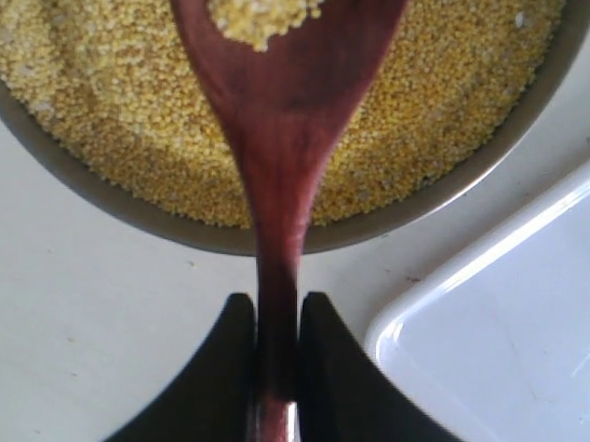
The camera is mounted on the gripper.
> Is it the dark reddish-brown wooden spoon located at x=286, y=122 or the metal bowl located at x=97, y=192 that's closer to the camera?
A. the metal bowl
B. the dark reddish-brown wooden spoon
B.
